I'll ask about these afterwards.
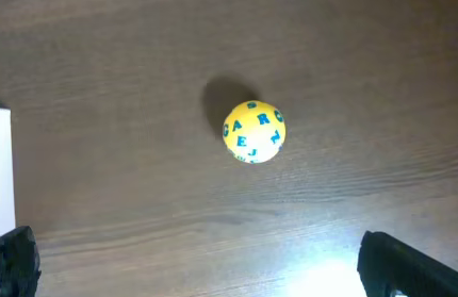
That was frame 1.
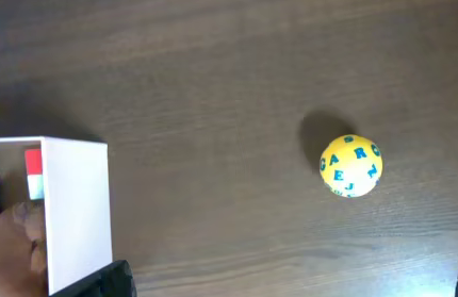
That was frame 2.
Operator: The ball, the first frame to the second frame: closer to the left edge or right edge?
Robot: right edge
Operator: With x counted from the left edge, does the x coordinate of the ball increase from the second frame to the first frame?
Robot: no
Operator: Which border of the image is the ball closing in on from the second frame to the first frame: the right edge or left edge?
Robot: left edge
